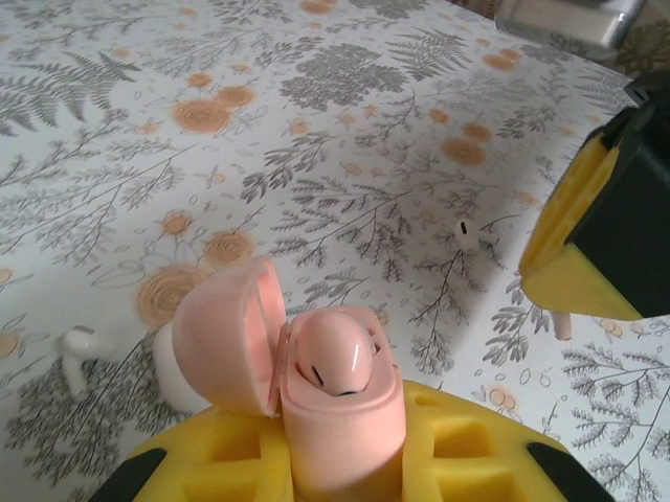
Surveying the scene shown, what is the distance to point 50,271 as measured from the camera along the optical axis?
21.5 cm

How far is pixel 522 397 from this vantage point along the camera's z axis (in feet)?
0.69

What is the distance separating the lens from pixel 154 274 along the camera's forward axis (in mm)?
225

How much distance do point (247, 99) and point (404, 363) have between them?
0.26 meters

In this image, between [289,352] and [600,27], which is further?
[600,27]

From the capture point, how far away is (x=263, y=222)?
0.26m

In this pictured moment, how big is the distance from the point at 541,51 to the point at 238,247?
51.5 cm

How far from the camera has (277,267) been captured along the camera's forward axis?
24.1cm

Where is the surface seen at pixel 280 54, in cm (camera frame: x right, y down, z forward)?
(-6.0, -20.2, 41.5)

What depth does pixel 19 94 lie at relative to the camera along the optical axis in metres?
0.31

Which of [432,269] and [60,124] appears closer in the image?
[432,269]

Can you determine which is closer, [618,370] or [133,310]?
[133,310]

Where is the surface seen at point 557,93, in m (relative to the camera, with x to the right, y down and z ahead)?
(0.250, -0.180, 0.461)

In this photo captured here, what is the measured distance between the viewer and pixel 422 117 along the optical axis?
0.38m

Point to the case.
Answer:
[340,402]

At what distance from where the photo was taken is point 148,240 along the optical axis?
0.24 m

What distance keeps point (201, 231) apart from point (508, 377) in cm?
19.5

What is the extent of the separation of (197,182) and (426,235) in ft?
0.52

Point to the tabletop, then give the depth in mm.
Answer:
[345,136], 339 mm
